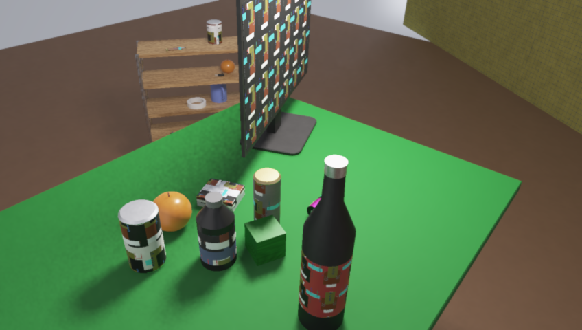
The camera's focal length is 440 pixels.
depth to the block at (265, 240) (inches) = 31.3
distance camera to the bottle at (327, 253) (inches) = 23.9
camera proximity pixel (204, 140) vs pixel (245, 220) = pixel (245, 220)
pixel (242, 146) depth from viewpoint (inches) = 38.2
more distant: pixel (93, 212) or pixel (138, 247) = pixel (93, 212)
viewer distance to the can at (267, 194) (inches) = 32.6
